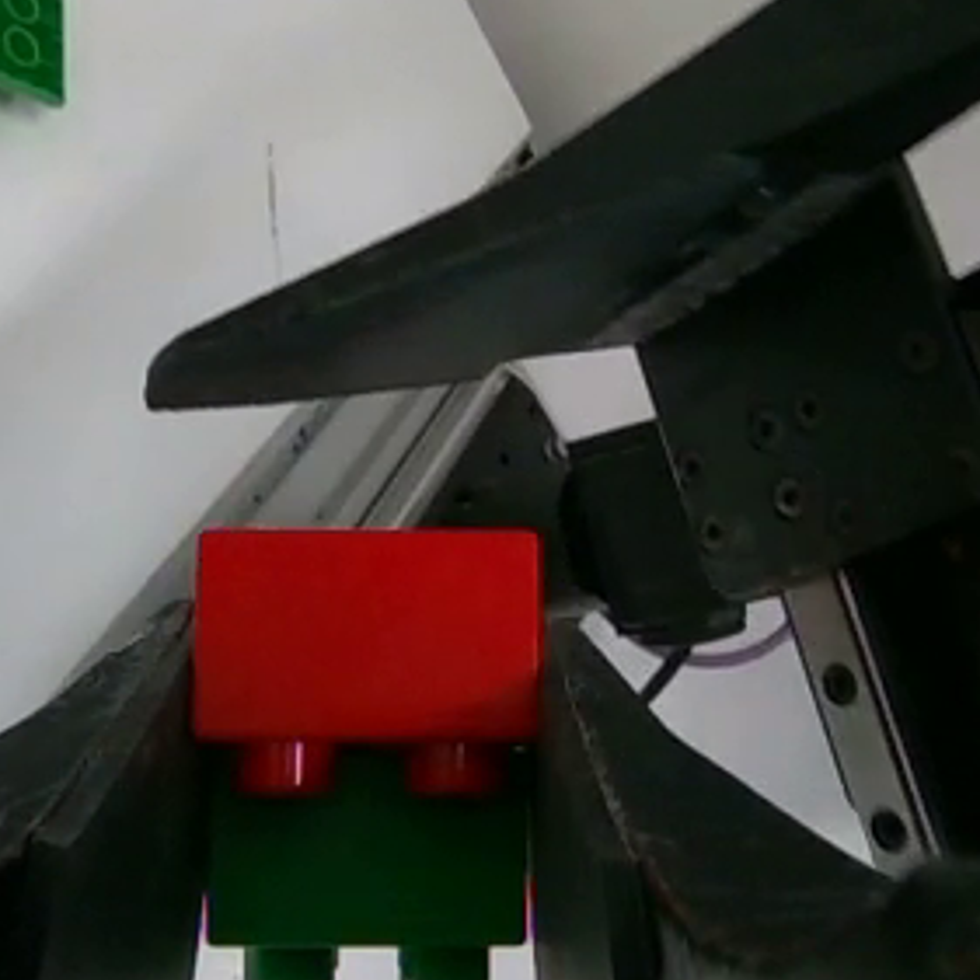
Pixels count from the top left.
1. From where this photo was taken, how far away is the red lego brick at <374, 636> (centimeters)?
Roughly 12.6 centimeters
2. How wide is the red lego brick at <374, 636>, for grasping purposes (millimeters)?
Roughly 19 millimeters
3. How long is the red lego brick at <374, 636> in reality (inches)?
Roughly 1.2 inches
